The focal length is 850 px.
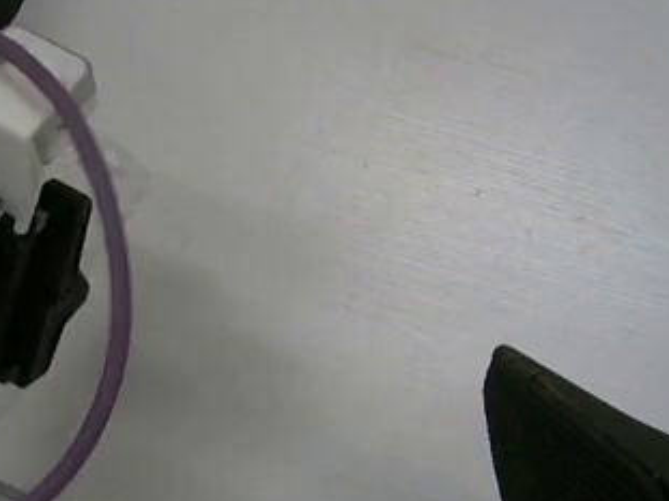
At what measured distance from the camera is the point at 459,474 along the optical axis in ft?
1.741

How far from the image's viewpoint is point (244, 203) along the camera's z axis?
0.587 meters

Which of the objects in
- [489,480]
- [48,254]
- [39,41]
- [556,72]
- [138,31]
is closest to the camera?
[39,41]

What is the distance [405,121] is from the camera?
0.578 m

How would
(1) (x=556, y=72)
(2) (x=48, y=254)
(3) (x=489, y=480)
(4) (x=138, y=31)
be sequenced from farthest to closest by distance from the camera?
(4) (x=138, y=31)
(1) (x=556, y=72)
(3) (x=489, y=480)
(2) (x=48, y=254)

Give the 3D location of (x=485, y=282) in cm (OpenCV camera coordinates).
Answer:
(9.6, 2.1, 55.0)

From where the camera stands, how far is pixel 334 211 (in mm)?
575

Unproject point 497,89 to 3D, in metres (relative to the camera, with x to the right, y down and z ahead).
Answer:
(0.108, -0.107, 0.572)

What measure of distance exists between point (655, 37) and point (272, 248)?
0.284 m

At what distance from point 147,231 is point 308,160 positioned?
0.126 m

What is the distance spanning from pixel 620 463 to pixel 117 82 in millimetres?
580

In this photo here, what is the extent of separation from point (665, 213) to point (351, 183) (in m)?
0.199

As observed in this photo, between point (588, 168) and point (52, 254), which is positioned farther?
point (588, 168)

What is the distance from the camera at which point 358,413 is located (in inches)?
21.55

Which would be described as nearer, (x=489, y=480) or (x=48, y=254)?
(x=48, y=254)

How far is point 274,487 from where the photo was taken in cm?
54.8

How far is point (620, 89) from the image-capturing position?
1.834 feet

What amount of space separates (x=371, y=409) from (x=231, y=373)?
0.097 m

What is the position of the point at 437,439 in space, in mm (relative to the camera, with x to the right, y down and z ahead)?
(64, 120, 537)

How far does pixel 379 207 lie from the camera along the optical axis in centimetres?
57.0

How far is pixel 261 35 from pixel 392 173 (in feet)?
0.466

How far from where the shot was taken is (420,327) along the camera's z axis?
1.809 ft

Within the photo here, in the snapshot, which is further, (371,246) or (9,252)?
(371,246)
